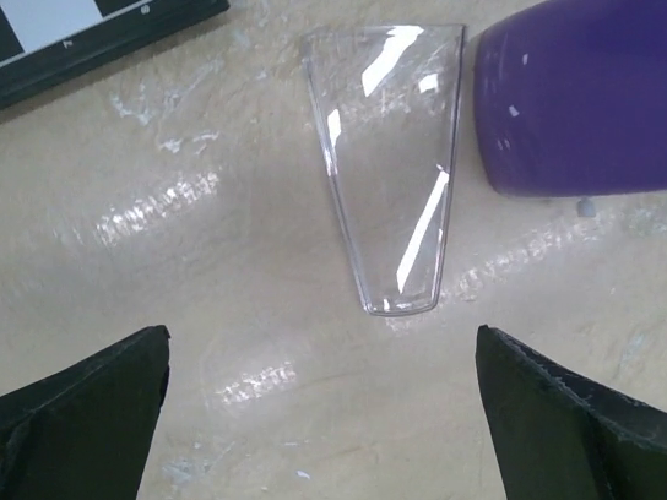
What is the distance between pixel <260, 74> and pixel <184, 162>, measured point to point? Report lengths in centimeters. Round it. About 6 centimeters apart.
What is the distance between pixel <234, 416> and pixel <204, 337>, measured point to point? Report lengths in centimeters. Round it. About 5 centimeters apart.
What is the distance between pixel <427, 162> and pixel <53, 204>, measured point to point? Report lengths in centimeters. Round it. About 18 centimeters apart.
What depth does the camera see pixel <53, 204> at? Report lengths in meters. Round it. About 0.25 meters.
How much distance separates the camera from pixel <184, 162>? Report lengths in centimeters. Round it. Looks like 26 centimeters.
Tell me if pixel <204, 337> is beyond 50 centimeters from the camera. no
